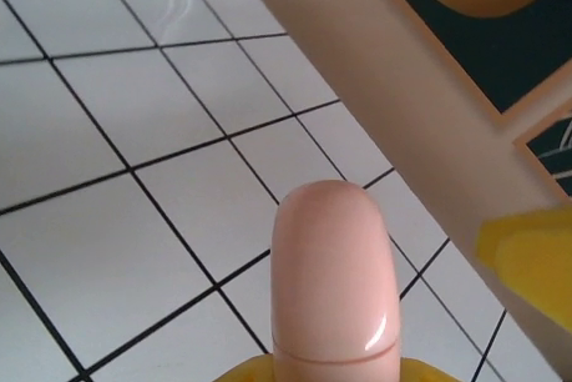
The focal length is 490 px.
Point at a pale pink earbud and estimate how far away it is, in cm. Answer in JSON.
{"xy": [332, 266], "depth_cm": 7.2}
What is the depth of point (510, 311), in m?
0.611
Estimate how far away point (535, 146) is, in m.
0.539
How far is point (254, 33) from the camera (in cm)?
53.1
